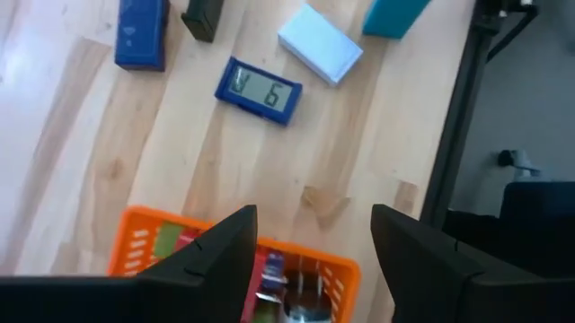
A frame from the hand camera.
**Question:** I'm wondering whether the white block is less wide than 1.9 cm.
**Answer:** Nope.

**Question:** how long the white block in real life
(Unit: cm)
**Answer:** 5.8 cm.

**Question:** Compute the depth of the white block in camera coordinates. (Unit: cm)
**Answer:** 22.3 cm.

